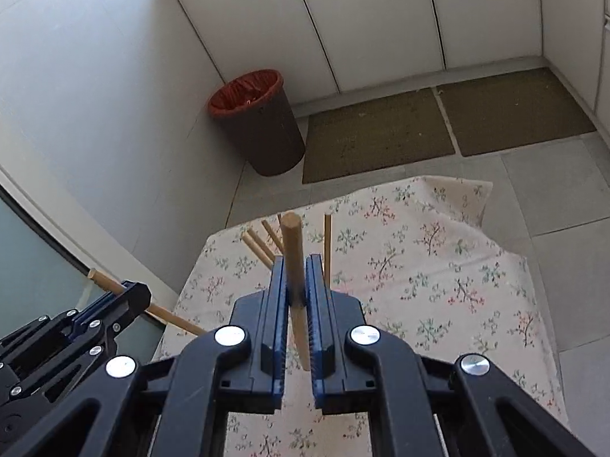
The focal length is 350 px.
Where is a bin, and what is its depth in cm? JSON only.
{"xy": [251, 107], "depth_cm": 101.5}
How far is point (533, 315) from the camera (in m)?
0.390
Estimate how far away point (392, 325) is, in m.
0.468
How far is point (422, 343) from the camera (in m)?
0.430
